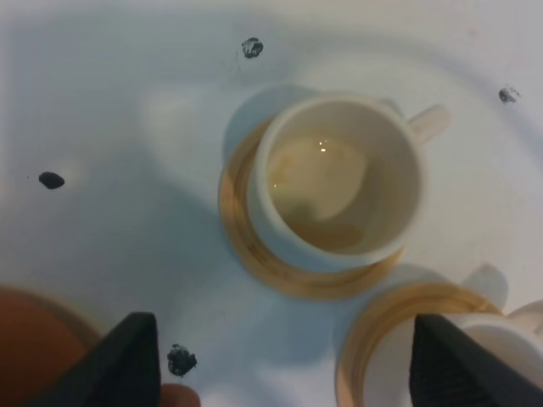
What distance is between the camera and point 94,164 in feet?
0.615

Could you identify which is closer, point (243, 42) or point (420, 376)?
point (420, 376)

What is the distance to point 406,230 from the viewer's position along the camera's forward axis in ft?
0.520

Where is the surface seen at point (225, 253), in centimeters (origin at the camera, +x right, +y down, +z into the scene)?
(-1.6, 1.9, 18.8)

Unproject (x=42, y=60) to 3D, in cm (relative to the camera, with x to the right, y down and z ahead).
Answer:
(-8.4, -5.2, 19.2)

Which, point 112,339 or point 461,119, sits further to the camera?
point 461,119

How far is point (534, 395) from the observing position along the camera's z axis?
8.0 centimetres

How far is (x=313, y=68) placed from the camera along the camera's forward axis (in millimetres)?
205

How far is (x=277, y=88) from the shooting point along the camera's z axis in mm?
201

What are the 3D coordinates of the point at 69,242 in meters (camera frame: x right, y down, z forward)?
(-0.070, 0.015, 0.182)

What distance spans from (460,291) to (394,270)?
1.01 inches

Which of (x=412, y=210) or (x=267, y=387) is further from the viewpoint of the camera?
(x=267, y=387)

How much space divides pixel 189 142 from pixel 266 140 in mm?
46

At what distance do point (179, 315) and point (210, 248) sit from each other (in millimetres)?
26

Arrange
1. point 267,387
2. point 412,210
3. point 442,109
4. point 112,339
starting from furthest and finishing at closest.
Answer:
point 442,109
point 267,387
point 412,210
point 112,339

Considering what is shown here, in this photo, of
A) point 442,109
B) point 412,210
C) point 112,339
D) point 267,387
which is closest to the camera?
point 112,339

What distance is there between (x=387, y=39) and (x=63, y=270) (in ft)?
0.499

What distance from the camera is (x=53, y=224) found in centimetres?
18.2

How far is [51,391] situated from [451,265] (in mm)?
156

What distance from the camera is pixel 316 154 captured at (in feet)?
0.626

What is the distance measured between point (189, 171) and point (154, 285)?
4.3 centimetres

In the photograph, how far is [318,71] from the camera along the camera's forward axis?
0.672 feet

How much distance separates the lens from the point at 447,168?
205 mm
